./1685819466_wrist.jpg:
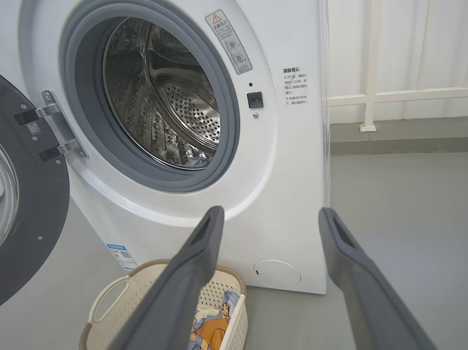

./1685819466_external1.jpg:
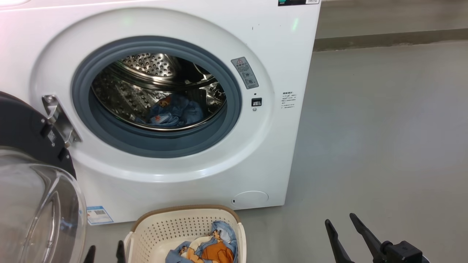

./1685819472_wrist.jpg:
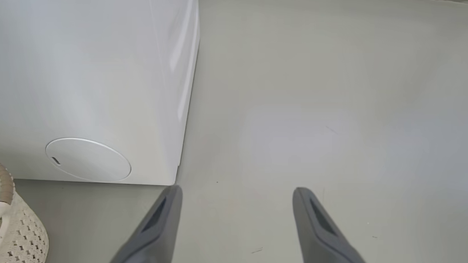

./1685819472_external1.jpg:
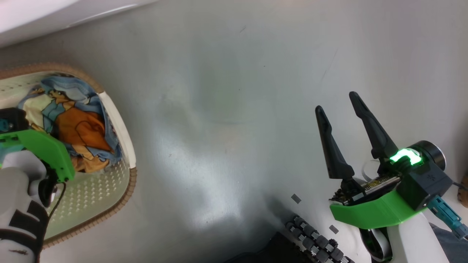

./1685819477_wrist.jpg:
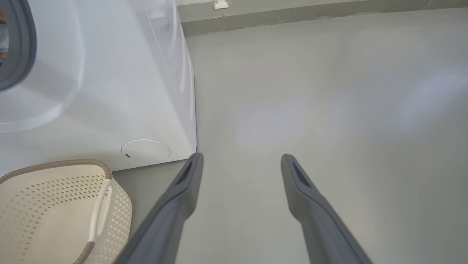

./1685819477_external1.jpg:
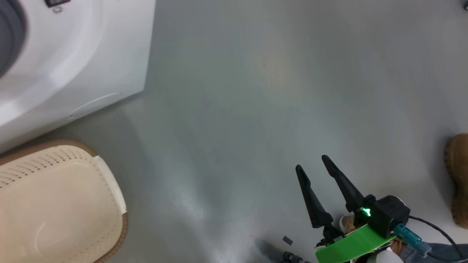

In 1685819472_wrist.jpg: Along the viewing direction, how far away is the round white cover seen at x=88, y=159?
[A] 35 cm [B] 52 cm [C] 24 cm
[A] 35 cm
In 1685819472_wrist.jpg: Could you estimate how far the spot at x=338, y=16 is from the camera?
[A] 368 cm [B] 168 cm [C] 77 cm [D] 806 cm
[C] 77 cm
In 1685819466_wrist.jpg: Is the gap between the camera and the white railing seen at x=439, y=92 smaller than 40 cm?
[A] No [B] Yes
[A] No
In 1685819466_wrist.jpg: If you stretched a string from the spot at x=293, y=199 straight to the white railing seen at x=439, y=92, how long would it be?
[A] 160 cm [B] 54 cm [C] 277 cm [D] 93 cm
[D] 93 cm
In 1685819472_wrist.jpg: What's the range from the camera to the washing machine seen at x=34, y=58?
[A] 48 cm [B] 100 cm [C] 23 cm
[C] 23 cm
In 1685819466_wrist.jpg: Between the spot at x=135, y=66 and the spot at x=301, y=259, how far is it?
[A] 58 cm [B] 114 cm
[A] 58 cm
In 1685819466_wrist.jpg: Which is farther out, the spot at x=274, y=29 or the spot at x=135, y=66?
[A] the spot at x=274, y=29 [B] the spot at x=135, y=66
[B] the spot at x=135, y=66
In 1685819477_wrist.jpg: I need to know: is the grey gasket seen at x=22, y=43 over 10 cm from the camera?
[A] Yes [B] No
[A] Yes
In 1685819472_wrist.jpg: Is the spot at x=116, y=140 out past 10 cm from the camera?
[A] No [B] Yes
[B] Yes
